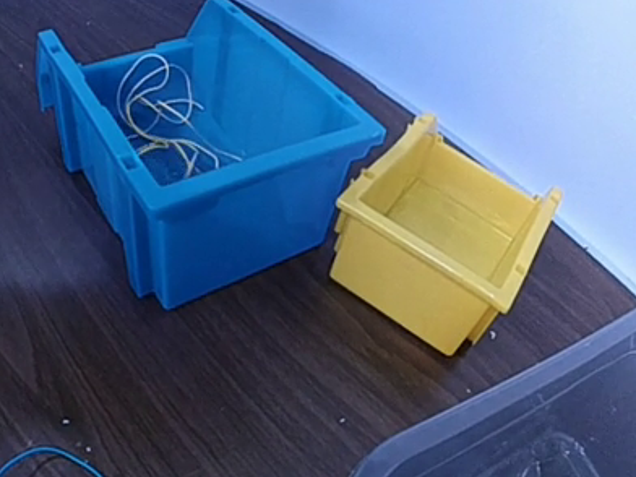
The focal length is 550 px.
Input: When the grey container at pixel column 614, row 471 is dragged toward the photo's centre, which side of it trails, right or left?
Output: Right
Input: Turned upside down by a half turn, would the image show the blue plastic bin at pixel column 197, row 232 in its left half?
Output: No
Input: Tapping the smaller yellow bin at pixel column 463, row 244 on its left edge sends it which way, toward the centre or away from the centre of the image?
Output: Away from the centre
